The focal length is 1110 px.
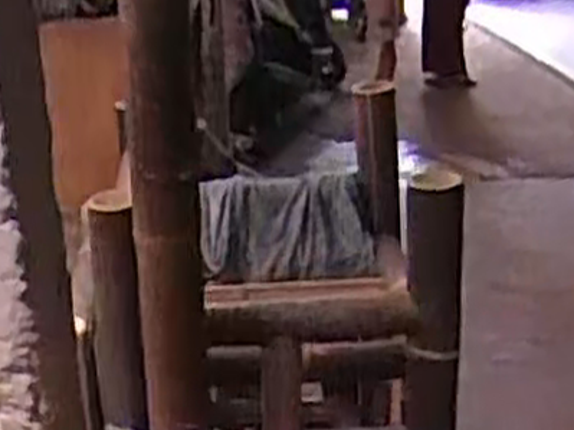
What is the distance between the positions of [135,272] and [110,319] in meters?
0.101

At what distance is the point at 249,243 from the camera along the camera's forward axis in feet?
7.553

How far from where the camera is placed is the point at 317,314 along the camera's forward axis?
1.749 meters

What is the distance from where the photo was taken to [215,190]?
2133mm

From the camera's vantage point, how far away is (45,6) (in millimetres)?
2290

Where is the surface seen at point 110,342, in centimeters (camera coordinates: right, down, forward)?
(-26.6, 19.2, 165.0)

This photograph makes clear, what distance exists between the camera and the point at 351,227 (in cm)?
220.4

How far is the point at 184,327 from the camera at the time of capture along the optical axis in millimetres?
1662

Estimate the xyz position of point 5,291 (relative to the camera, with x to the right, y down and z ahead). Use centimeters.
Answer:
(-24.8, 6.6, 95.8)

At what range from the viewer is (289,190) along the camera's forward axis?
2.204 m

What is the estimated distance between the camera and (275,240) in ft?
7.436

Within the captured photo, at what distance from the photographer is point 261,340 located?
1719mm

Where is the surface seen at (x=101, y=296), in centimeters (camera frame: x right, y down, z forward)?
(-26.1, 11.5, 154.6)

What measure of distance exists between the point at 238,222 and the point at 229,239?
43mm

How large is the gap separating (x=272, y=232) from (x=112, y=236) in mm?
881
